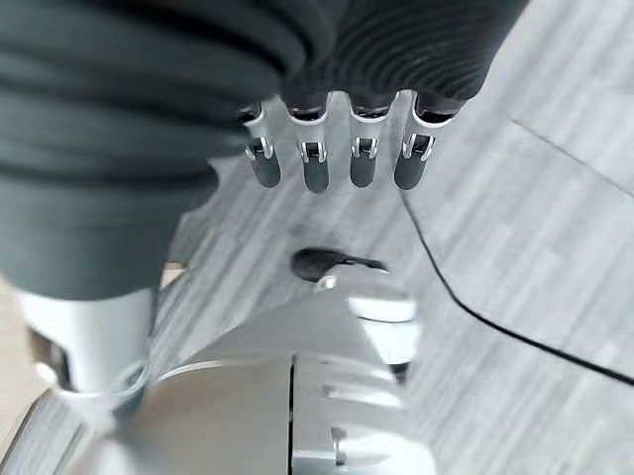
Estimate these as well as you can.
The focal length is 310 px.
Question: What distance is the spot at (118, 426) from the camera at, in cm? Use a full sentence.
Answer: In camera coordinates, the spot at (118, 426) has a depth of 10 cm.

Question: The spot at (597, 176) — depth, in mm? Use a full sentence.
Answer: The distance between the lens and the spot at (597, 176) is 581 mm.

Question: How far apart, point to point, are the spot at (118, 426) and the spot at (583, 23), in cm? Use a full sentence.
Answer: A string stretched from the spot at (118, 426) to the spot at (583, 23) would measure 88 cm.

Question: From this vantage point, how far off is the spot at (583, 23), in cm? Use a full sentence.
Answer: Looking through the camera, the spot at (583, 23) is about 56 cm away.

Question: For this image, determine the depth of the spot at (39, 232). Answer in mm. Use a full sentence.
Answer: From the viewpoint of this photo, the spot at (39, 232) is 48 mm away.

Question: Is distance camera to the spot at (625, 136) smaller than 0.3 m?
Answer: Nope.

